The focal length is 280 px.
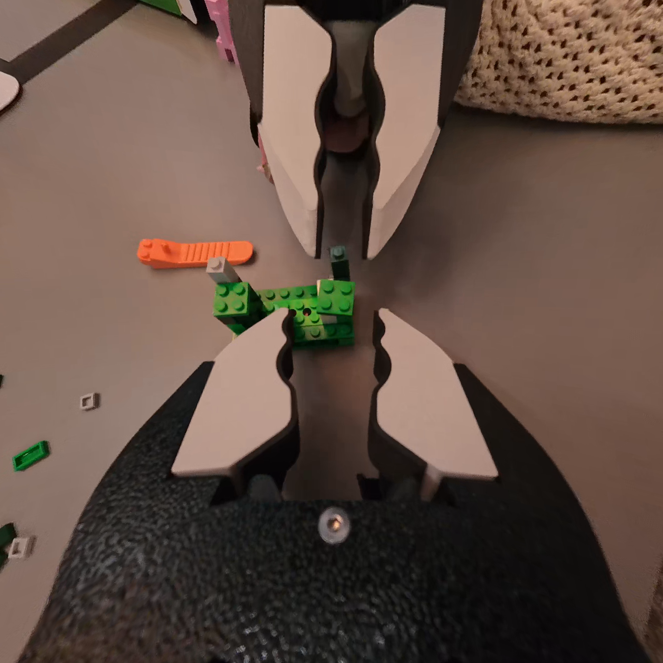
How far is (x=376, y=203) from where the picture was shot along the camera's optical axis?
0.111 meters

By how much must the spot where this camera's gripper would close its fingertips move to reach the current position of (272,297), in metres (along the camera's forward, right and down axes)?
(0.008, -0.033, -0.010)

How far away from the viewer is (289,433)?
0.071 m

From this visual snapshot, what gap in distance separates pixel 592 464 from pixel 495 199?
0.524ft

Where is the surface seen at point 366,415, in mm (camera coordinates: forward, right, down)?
(145, 18, 44)

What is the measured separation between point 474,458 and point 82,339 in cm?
21.6

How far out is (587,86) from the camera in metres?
0.177

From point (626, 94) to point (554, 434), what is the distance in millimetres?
218

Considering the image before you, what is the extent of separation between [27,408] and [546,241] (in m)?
0.321

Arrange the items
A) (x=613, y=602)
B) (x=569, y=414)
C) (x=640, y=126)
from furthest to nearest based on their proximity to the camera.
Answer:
(x=640, y=126) → (x=569, y=414) → (x=613, y=602)

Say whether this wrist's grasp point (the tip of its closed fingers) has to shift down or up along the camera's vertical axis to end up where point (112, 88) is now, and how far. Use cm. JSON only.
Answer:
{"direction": "up", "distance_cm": 21.5}

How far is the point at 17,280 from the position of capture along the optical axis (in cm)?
19.0

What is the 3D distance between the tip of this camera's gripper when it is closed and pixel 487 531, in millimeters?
108

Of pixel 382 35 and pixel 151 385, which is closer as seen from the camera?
pixel 382 35

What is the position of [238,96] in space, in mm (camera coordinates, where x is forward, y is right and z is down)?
(239, -80, -202)

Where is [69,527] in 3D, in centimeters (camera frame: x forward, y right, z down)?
(13.7, -12.8, 9.6)

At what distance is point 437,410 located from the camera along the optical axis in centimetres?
7.6

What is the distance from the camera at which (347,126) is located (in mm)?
162

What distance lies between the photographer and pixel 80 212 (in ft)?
0.679

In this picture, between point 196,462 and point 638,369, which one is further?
point 638,369

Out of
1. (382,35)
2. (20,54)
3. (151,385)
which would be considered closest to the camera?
(382,35)

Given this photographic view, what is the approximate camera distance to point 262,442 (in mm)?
67

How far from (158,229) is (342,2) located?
0.164 meters

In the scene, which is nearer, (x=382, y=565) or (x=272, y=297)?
(x=382, y=565)

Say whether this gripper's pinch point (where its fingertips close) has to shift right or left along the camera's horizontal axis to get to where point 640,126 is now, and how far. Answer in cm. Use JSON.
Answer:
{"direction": "right", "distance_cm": 21.7}

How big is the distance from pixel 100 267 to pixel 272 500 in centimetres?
21.1

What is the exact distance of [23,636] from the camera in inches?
4.84
